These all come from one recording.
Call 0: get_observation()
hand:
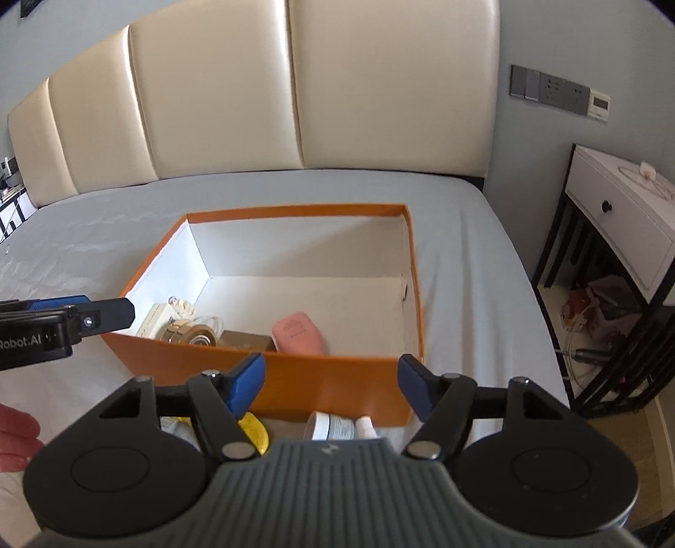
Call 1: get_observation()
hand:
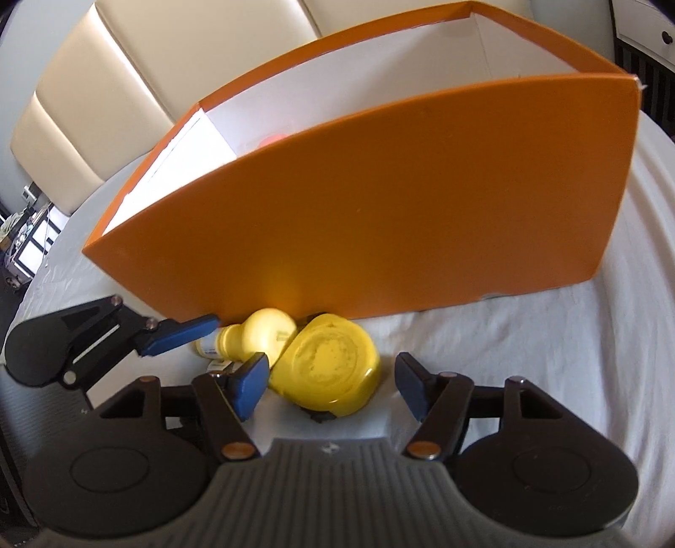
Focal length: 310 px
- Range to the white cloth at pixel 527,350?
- 13.3 cm
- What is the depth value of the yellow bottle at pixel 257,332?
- 16.9 cm
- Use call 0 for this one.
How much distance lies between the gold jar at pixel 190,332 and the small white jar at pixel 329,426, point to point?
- 17.2 cm
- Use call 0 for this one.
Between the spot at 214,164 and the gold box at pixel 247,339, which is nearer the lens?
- The gold box at pixel 247,339
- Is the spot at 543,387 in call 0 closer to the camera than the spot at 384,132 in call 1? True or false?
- False
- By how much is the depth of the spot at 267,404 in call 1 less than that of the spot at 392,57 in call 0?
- 37.3 cm
